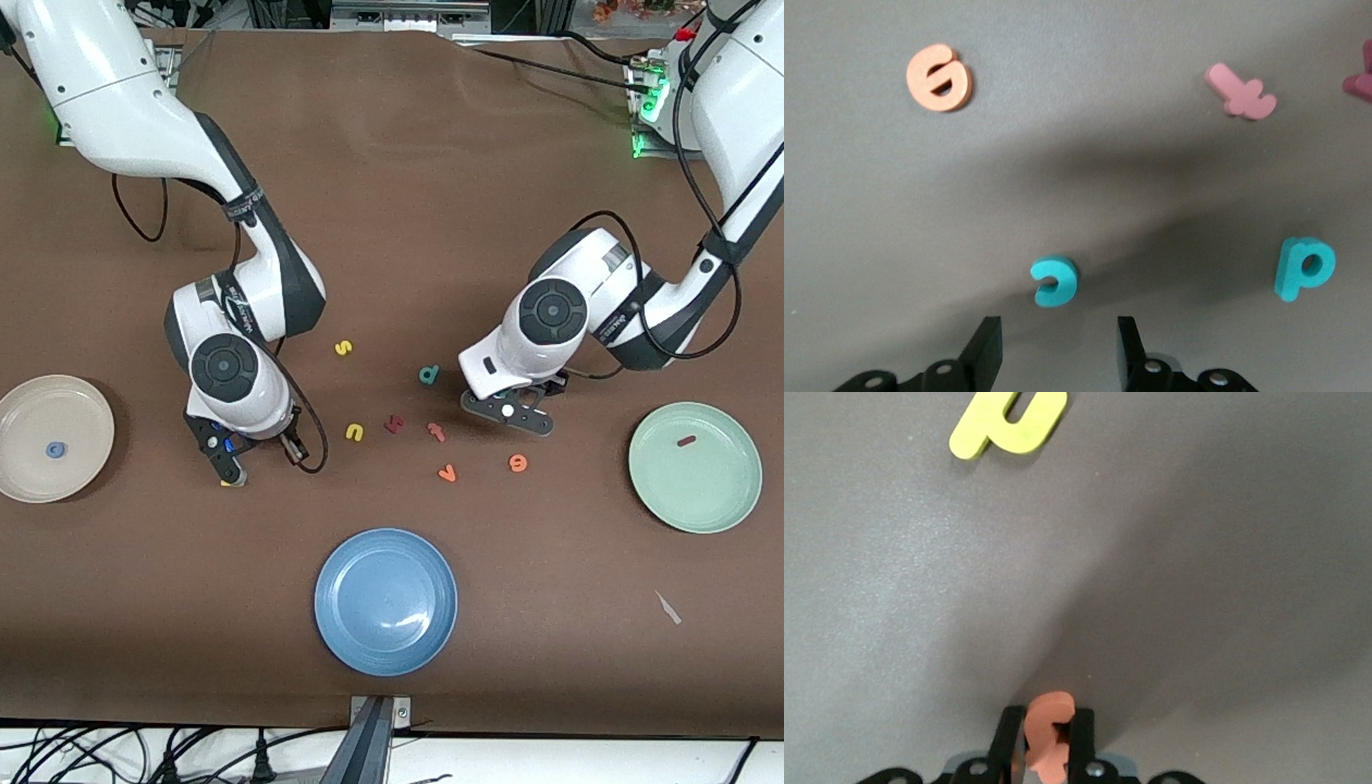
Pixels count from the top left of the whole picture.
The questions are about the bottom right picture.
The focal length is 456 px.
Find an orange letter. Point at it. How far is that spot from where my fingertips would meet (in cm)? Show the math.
Where the fingertips would meet: at (1050, 736), depth: about 16.4 cm
Orange letter: at (1047, 731), depth: about 15.3 cm
Ahead = object depth - fingertip depth = 15.3 - 16.4 = -1.1 cm
Right of the fingertips: about 0.0 cm
Down from the fingertips: about -0.5 cm
Distance = sqrt(ahead^2 + right^2 + down^2) = sqrt((-1.1)^2 + 0.0^2 + (-0.5)^2) = 1.2 cm
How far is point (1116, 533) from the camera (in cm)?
14.7
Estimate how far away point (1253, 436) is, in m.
0.14
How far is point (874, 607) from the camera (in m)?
0.15
